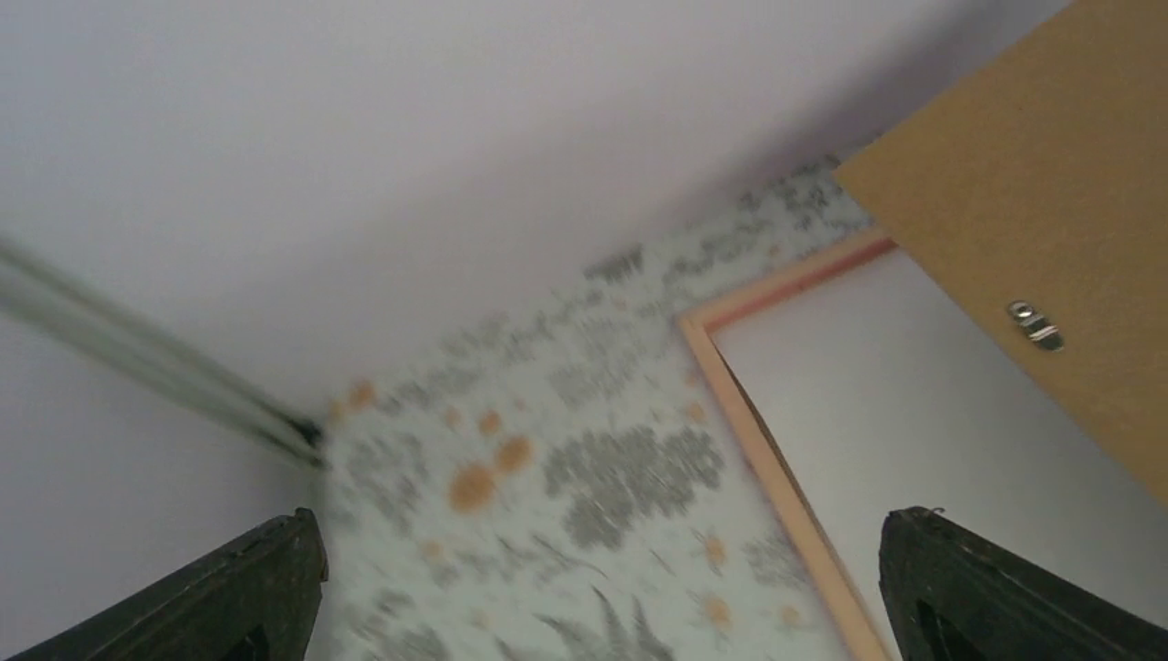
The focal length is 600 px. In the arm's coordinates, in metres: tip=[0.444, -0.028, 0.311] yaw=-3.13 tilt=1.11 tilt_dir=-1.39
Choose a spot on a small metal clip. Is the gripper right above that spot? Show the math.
Small metal clip: pixel (1040, 329)
Where the gripper would land: below the image
Gap right in the image: about 0.128 m
Gap up in the image: about 0.100 m
Image right, in the arm's axes = (cos(yaw), sin(yaw)) = (cos(-3.13), sin(-3.13)) = (-1.000, -0.012)
Image up, in the arm's axes = (-sin(yaw), cos(yaw)) = (0.012, -1.000)
Move = gap right * image right + gap up * image up = 0.128 * (-1.000, -0.012) + 0.100 * (0.012, -1.000) = (-0.127, -0.102) m
New position = tip + move = (0.444, -0.028) + (-0.127, -0.102) = (0.317, -0.130) m
Length of the move = sqrt((-0.127)^2 + (-0.102)^2) = 0.163 m
Lined up (within 0.02 m)? 0.163 >= 0.02, so no
